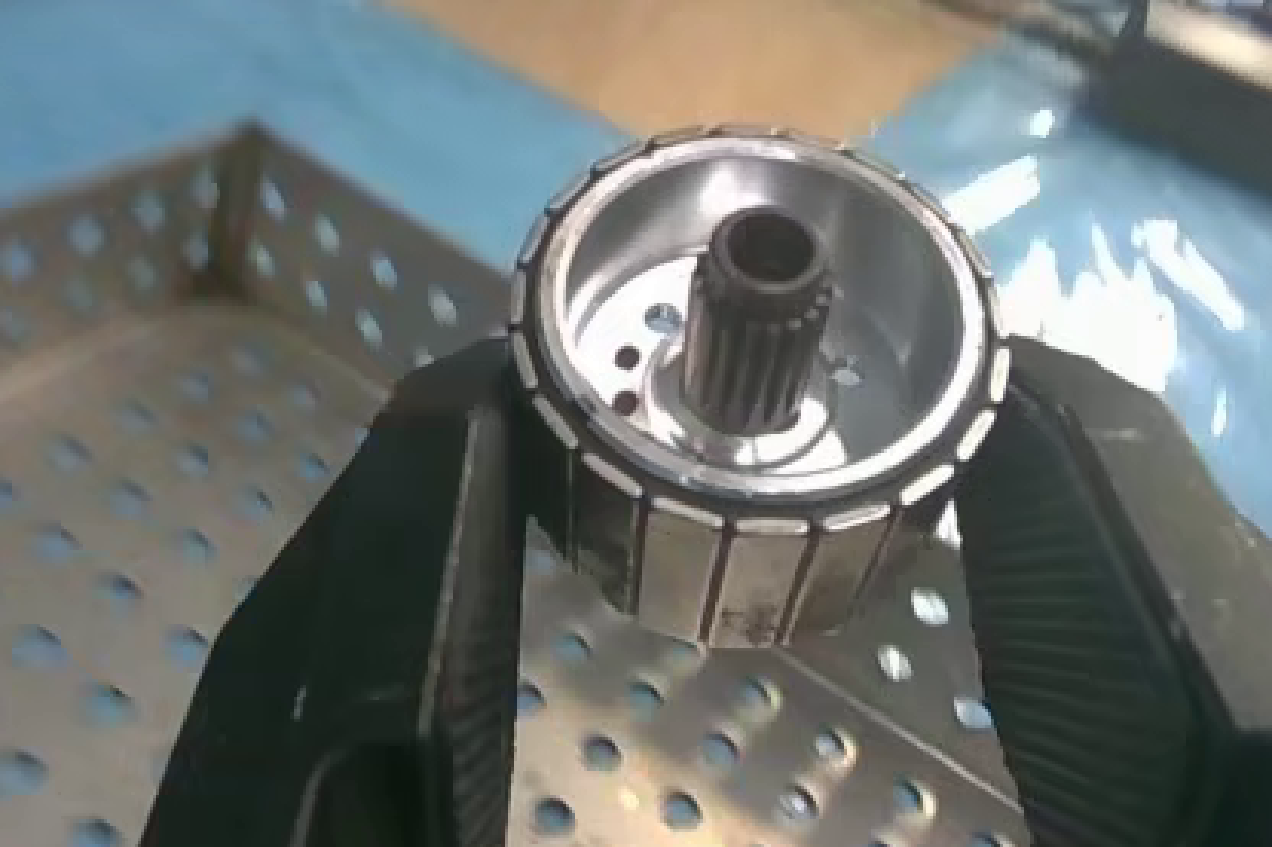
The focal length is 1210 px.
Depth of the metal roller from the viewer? About 8.6 cm
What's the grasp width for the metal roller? About 3.6 cm
